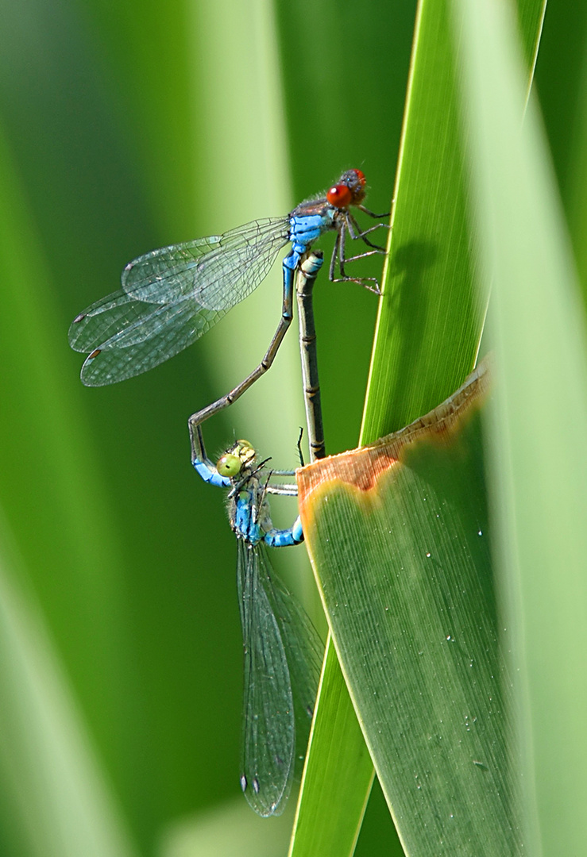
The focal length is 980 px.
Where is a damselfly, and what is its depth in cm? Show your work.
Pixel: (265, 632)
Edge pixels: (245, 440), (282, 807)
Size in pixels = sqrt((282 - 245)**2 + (807 - 440)**2) = 369 px
Real size ~ 2.8 cm
Distance = focal length * real size / size in pixels = 980 * 2.8 / 369 = 7.4 cm
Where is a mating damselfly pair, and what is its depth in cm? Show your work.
Pixel: (167, 329)
Edge pixels: (219, 236), (276, 812)
Size in pixels = sqrt((276 - 219)**2 + (812 - 236)**2) = 579 px
Real size ~ 4.3 cm
Distance = focal length * real size / size in pixels = 980 * 4.3 / 579 = 7.3 cm
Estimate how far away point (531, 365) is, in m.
0.037
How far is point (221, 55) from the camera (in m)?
0.067
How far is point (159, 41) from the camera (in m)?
0.064
